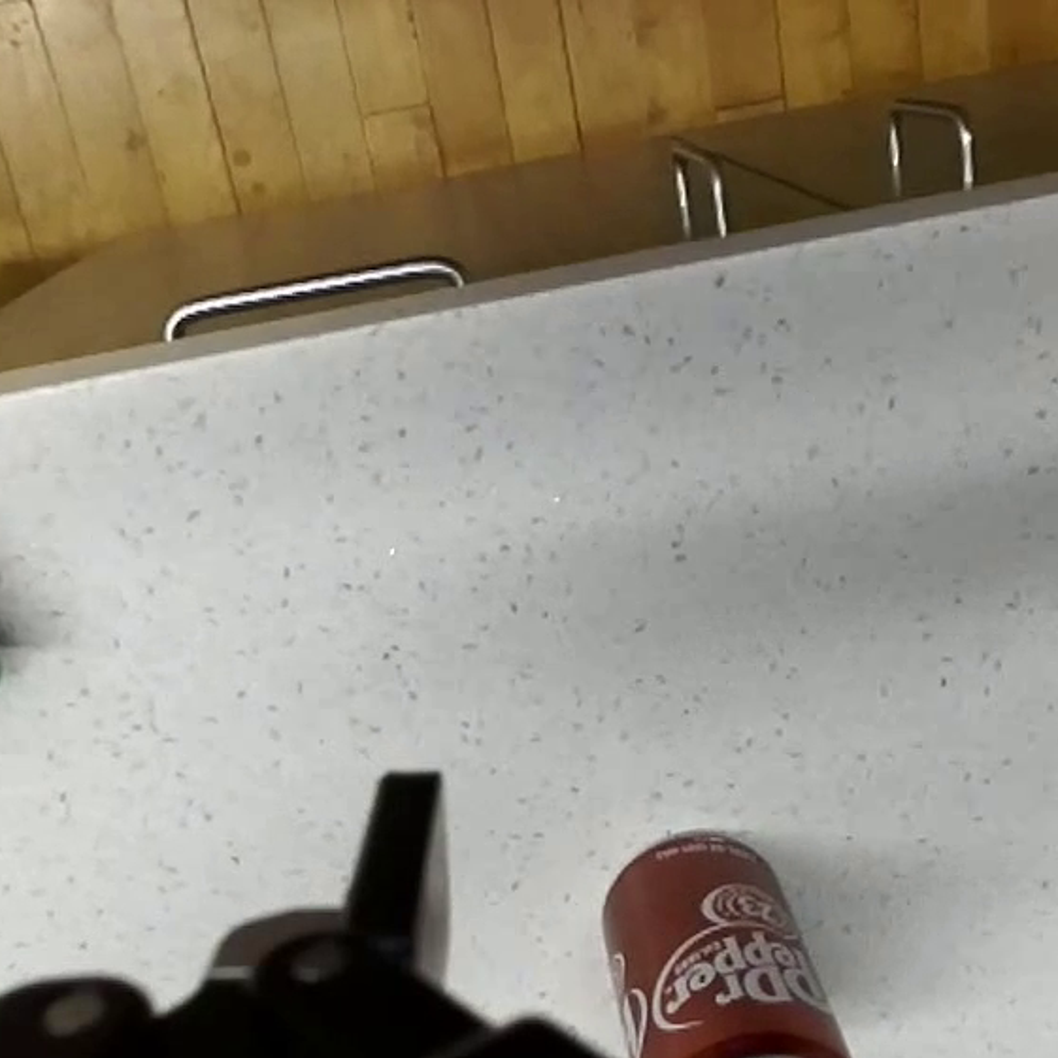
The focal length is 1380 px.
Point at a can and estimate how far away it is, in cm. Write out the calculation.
Pixel: (725, 964)
Endpoints: (626, 1032), (810, 956)
Span in pixels = sqrt((810 - 626)^2 + (1032 - 956)^2) = 199 px
Physical span: about 5.4 cm
Depth = focal length * physical span / span in pixels = 1380 * 5.4 / 199 = 37.4 cm
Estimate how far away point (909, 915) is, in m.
0.443
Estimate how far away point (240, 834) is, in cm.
41.1
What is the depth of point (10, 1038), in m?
0.103
